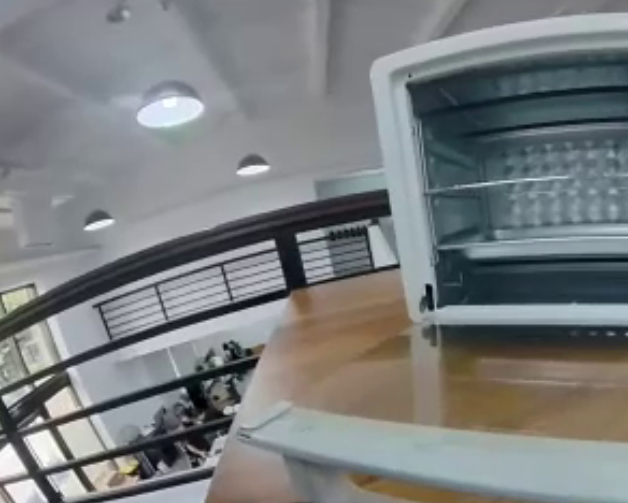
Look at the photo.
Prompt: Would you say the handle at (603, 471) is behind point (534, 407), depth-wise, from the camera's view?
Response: no

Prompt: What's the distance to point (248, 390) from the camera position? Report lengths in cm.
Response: 30.0

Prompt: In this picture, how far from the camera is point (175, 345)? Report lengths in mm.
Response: 6434

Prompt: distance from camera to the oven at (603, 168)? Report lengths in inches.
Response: 13.1

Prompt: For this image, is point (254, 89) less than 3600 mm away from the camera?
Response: no

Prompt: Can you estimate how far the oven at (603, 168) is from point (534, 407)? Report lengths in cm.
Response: 37.9

